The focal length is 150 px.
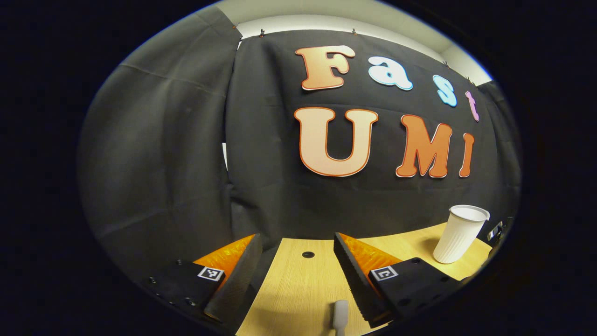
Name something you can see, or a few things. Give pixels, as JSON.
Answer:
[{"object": "white bin", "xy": [459, 233]}]

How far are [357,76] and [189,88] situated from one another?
0.672 m

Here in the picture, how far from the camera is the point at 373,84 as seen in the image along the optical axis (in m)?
0.508

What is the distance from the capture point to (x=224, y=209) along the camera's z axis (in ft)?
1.596

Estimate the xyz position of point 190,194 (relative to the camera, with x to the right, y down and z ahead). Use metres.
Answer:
(-0.321, 0.078, 0.352)

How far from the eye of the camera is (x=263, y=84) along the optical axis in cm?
54.7

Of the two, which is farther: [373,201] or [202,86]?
[373,201]

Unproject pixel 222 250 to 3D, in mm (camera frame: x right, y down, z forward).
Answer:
(-67, 79, 100)

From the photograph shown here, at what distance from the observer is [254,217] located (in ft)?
1.882

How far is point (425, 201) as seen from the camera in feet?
1.938

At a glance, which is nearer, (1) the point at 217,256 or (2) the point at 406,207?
(1) the point at 217,256

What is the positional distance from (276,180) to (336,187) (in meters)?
0.253

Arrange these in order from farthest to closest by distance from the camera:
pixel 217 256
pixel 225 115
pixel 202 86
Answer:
pixel 225 115
pixel 202 86
pixel 217 256

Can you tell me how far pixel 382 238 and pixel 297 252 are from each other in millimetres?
462

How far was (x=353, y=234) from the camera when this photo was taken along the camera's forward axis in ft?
2.158

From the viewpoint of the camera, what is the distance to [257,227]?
581 millimetres

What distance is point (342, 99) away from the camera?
0.534m

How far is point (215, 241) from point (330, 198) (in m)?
0.501
